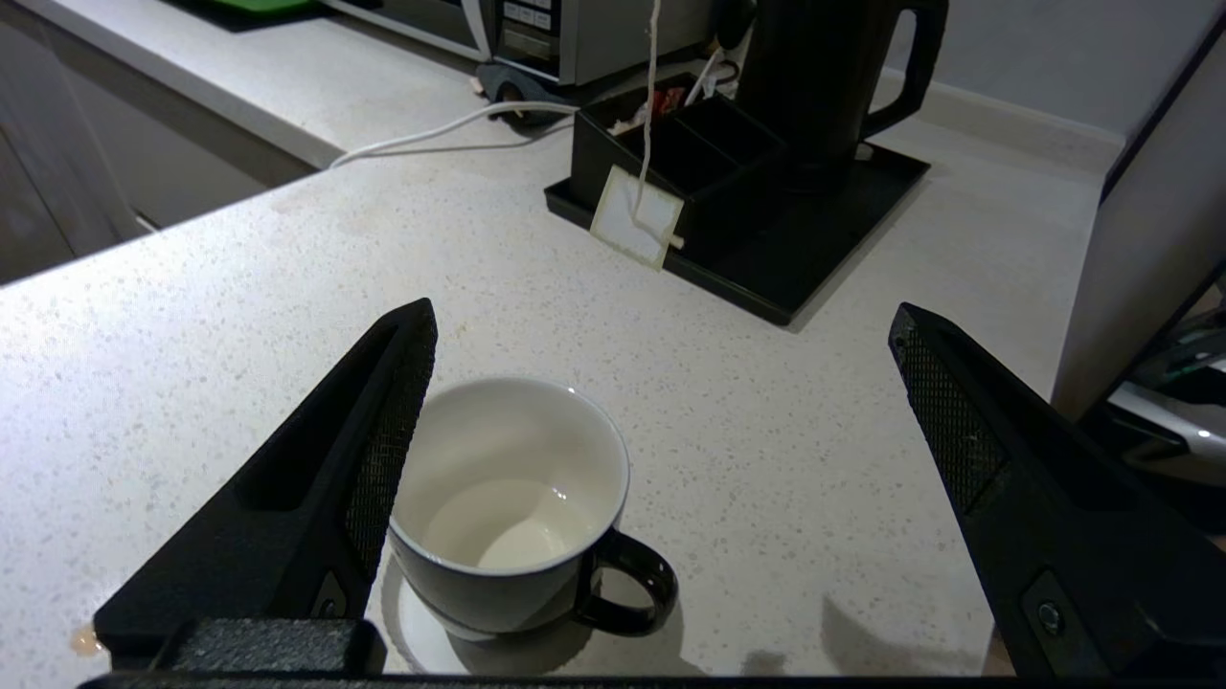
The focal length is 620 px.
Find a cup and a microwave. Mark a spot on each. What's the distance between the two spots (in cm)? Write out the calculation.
Cup: at (509, 539), depth ≈ 29.0 cm
Microwave: at (572, 41), depth ≈ 65.5 cm
Offset in the image plane ≈ 41.1 cm
Depth offset = 65.5 − 29.0 = 36.5 cm
Straight-line distance = √(offset in the image plane² + depth offset²) = √(41.1² + 36.5²) = 55.0 cm
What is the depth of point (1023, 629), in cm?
8.2
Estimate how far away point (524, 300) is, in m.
0.453
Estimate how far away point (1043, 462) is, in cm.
8.6
